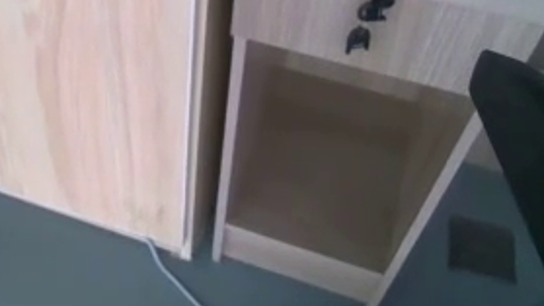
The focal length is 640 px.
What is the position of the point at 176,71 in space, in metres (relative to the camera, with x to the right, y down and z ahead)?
(-0.114, -0.095, 0.738)

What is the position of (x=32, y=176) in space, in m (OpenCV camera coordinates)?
(-0.388, 0.040, 0.989)

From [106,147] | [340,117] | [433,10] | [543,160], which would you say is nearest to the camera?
[543,160]

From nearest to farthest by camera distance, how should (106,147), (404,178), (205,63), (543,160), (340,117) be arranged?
(543,160)
(205,63)
(106,147)
(404,178)
(340,117)

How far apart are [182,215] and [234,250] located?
0.161m

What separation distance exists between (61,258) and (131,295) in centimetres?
14.0

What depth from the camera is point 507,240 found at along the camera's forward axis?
1.229 metres

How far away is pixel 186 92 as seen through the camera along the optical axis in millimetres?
763

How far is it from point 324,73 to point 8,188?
1.983 ft

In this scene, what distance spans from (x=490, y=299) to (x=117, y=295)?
62.2cm

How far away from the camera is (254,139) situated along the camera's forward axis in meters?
1.071

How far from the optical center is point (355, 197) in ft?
3.607

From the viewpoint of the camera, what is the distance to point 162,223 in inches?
39.30

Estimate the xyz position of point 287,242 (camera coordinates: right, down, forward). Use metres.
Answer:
(0.018, 0.141, 1.038)

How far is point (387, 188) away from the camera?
1116mm

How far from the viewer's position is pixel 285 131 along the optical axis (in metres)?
1.148

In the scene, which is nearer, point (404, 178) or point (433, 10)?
point (433, 10)

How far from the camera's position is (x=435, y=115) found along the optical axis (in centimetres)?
93.7

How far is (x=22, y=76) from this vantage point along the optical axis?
31.71 inches

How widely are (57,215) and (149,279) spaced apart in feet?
0.677

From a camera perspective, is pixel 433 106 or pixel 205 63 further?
pixel 433 106

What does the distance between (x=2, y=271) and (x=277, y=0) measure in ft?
2.317

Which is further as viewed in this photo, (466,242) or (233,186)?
(466,242)
